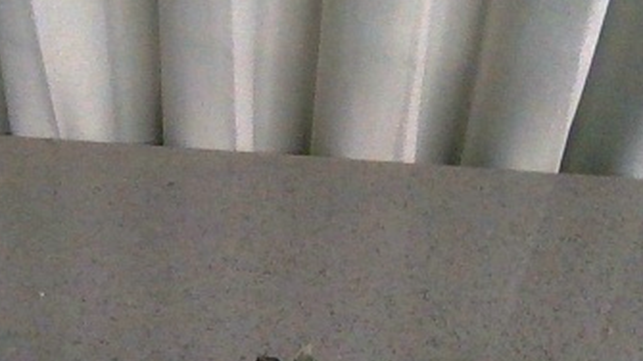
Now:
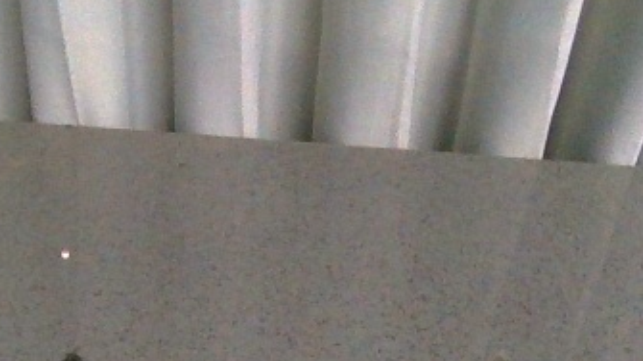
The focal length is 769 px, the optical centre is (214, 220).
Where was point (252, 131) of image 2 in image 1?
[246, 144]
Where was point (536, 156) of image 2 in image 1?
[552, 170]
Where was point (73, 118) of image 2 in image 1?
[53, 131]
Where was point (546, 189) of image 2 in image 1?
[563, 208]
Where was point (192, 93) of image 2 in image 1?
[182, 104]
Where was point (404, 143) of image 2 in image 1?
[409, 156]
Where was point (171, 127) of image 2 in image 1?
[159, 141]
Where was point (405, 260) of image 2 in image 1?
[414, 295]
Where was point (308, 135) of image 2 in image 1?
[306, 148]
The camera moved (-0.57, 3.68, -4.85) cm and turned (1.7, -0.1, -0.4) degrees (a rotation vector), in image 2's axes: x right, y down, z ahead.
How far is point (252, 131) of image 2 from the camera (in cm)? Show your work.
In image 1: (246, 144)
Lens distortion: small
With the camera's turn undone = (246, 144) rotated by (-1.7, 0.1, 0.4) degrees = (248, 167)
Shift in y = 167 - 131 = 36 px
Pixels from centre = 167 - 220 = -53 px
Depth = (focal length * move down - pixels from centre * move ahead) / shift = (769 * 3.68 - (-53) * (-4.85)) / 36 = (2829.92 - 257.05) / 36 = 2572.87 / 36 = 71.5 cm
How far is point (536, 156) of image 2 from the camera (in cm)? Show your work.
In image 1: (552, 170)
Lens distortion: small
With the camera's turn undone = (552, 170) rotated by (-1.7, 0.1, 0.4) degrees = (553, 195)
Shift in y = 195 - 156 = 39 px
Pixels from centre = 195 - 220 = -25 px
Depth = (focal length * move down - pixels from centre * move ahead) / shift = (769 * 3.68 - (-25) * (-4.85)) / 39 = (2829.92 - 121.25) / 39 = 2708.67 / 39 = 69.5 cm
